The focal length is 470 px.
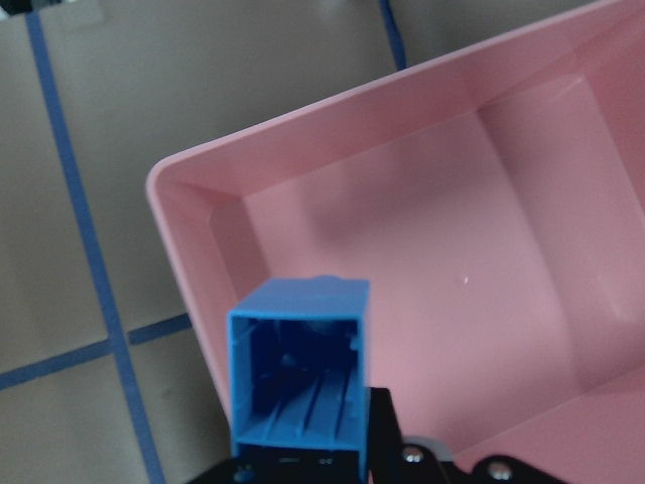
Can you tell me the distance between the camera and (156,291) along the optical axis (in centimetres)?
31.3

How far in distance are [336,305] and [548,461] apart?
0.758 ft

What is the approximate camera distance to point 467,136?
1.101 ft

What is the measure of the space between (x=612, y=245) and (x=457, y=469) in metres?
0.288

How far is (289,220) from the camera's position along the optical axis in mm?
320

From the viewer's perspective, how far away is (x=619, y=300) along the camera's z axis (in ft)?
1.099

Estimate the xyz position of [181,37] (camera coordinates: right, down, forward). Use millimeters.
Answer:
(-101, -145, 328)

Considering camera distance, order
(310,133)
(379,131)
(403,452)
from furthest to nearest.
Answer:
1. (379,131)
2. (310,133)
3. (403,452)

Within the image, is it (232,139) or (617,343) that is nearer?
(232,139)

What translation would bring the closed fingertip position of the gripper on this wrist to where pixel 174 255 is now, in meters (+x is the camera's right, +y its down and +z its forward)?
(-0.076, -0.053, 0.038)

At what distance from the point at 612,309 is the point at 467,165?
0.480 ft

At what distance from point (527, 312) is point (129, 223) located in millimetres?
282

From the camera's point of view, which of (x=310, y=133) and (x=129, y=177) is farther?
(x=129, y=177)

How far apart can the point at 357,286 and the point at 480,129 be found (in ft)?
0.701

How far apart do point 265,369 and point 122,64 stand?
0.270 meters

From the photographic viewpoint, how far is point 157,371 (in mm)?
311

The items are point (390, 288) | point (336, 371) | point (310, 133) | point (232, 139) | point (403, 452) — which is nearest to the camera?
point (403, 452)

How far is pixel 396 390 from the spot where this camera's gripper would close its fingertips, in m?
0.168

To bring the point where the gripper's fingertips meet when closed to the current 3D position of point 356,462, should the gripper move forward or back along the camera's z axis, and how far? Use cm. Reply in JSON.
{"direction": "back", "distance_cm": 4.8}

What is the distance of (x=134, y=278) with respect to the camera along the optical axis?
0.313m

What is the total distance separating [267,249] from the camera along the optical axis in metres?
0.318

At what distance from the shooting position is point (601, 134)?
0.344 m

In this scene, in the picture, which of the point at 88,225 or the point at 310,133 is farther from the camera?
the point at 88,225

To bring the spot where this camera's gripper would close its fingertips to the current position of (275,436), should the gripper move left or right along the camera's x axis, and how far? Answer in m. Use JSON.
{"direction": "left", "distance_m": 0.025}

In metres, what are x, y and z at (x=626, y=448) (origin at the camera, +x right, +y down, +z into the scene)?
(0.174, 0.118, 0.269)

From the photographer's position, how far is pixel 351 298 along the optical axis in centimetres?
14.3

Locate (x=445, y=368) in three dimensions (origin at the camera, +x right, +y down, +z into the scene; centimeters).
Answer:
(8.3, 8.6, 32.2)
